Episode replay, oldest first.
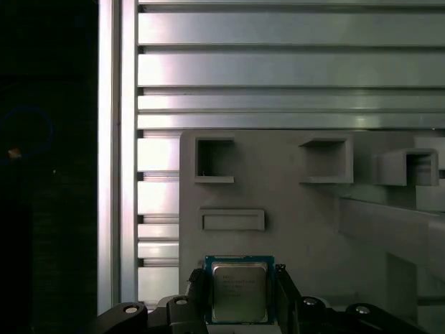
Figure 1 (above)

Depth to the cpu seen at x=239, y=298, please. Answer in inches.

5.6 inches.

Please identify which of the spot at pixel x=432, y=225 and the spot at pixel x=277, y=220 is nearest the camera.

The spot at pixel x=432, y=225.

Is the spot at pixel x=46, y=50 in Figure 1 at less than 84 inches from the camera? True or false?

True.

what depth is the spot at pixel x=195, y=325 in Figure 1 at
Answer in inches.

3.6 inches.

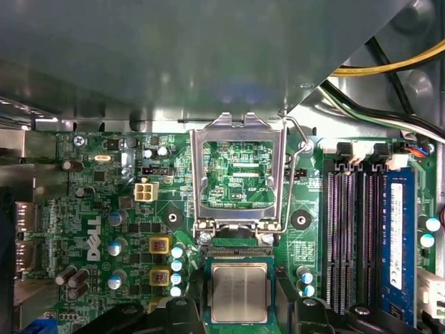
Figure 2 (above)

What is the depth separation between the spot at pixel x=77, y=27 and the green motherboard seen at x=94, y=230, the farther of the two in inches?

4.1 inches.

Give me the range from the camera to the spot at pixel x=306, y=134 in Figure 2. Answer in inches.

6.9 inches.

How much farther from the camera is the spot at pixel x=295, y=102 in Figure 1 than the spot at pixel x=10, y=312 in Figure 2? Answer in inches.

6.0 inches.

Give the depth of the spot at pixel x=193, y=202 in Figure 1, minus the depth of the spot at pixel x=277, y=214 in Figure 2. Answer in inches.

3.8 inches.

